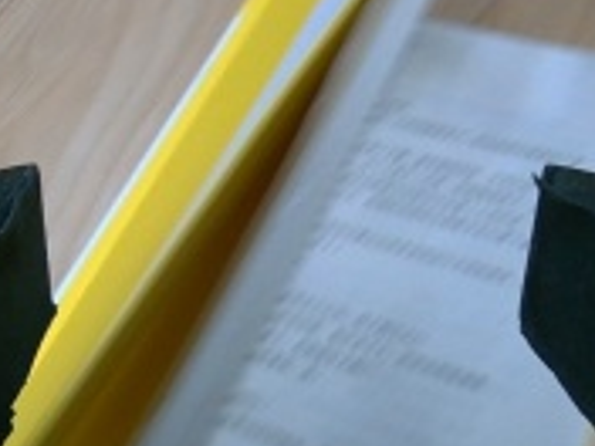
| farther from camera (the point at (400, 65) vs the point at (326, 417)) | The point at (400, 65). |
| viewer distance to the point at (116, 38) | 29 cm. |
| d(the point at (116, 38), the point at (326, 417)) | 18 cm. |
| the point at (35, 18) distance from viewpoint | 30 cm. |
